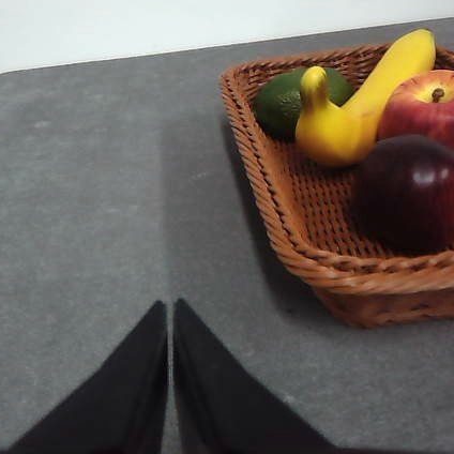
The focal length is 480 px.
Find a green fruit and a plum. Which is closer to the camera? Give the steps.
Green fruit: at (286, 101), depth ≈ 39.0 cm
Plum: at (417, 194), depth ≈ 25.6 cm
Compare the depths: 25.6 < 39.0
Answer: plum
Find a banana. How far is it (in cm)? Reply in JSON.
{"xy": [361, 101], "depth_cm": 36.1}
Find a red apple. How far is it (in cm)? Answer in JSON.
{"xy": [441, 112], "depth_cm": 29.8}
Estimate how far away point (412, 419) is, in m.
0.213
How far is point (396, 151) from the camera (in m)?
0.268
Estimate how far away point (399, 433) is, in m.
0.208
